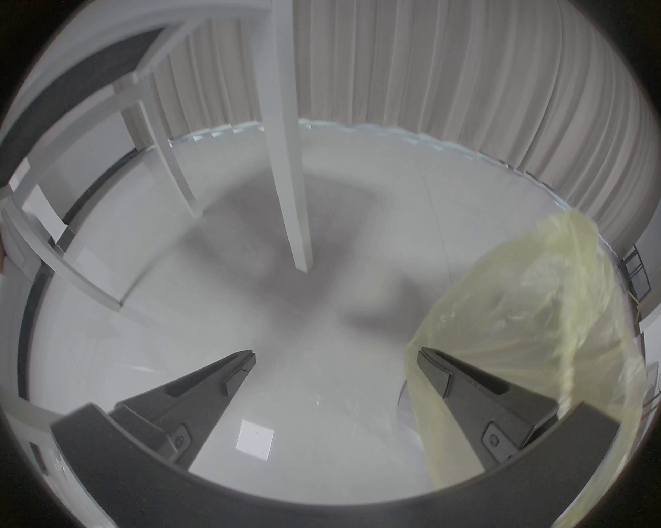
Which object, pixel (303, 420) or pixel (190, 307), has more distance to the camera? Pixel (190, 307).
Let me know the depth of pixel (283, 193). 19.8 cm.
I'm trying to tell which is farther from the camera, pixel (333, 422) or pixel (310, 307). Pixel (310, 307).
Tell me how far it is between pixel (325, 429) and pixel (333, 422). 1.6 cm.
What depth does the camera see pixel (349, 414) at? 20.7 cm.
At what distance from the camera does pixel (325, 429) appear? 19.4 cm.
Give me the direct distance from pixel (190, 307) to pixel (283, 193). 28.7 cm.
